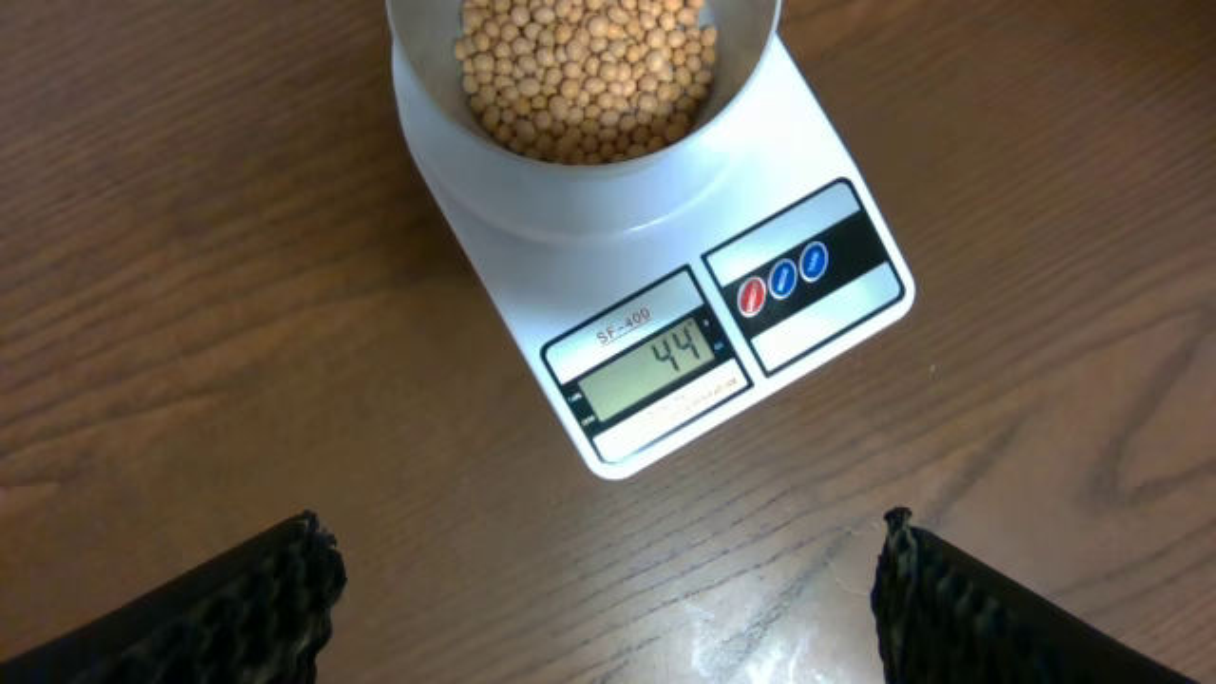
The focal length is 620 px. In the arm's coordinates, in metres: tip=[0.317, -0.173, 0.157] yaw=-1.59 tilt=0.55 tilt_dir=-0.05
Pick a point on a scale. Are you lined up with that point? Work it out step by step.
Scale: pixel (690, 272)
Spot straight below the gripper: (602, 464)
Gap right in the image: about 0.034 m
Gap up in the image: about 0.076 m
Image right, in the arm's axes = (cos(yaw), sin(yaw)) = (cos(-1.59), sin(-1.59)) = (-0.019, -1.000)
Image up, in the arm's axes = (-sin(yaw), cos(yaw)) = (1.000, -0.019)
Move = gap right * image right + gap up * image up = 0.034 * (-0.019, -1.000) + 0.076 * (1.000, -0.019) = (0.075, -0.035) m
Goal = tip + move = (0.317, -0.173) + (0.075, -0.035) = (0.392, -0.208) m
Distance to move = sqrt(0.075^2 + (-0.035)^2) = 0.083 m
Lined up (within 0.02 m)? 0.083 >= 0.02, so no
